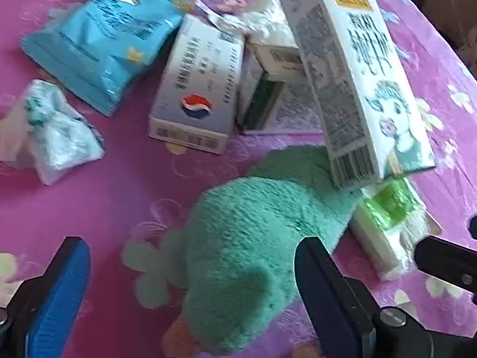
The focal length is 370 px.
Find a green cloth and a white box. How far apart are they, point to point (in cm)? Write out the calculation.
Green cloth: at (252, 253), depth ≈ 12.7 cm
White box: at (200, 89), depth ≈ 22.3 cm
Offset in the image plane ≈ 7.4 cm
Depth offset = 22.3 − 12.7 = 9.6 cm
Total distance = √(offset in the image plane² + depth offset²) = √(7.4² + 9.6²) = 12.1 cm
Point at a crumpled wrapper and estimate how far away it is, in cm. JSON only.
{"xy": [48, 134], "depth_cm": 16.5}
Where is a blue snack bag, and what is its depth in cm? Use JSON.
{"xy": [106, 34], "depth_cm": 23.1}
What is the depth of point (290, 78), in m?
0.199
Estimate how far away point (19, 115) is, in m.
0.177
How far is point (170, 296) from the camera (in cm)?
16.3
